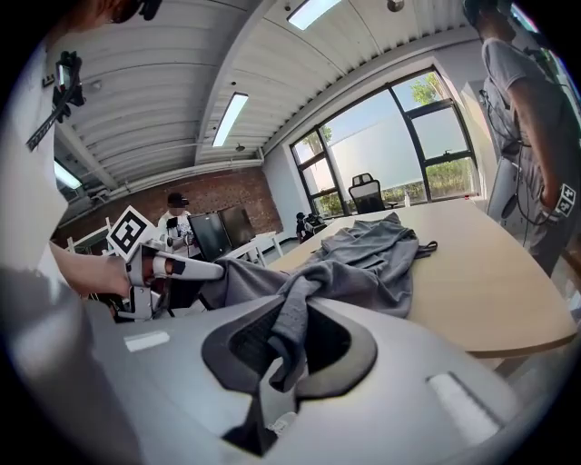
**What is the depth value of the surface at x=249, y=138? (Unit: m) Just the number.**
2.64

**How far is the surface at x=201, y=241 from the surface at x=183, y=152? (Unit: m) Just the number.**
2.33

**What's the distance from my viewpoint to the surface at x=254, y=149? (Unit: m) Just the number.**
3.25

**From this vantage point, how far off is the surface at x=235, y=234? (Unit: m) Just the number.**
1.45

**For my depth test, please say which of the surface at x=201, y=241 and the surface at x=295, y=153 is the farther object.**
surface at x=295, y=153

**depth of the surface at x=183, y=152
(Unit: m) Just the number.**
2.01

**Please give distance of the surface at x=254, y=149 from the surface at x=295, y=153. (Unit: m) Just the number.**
1.11

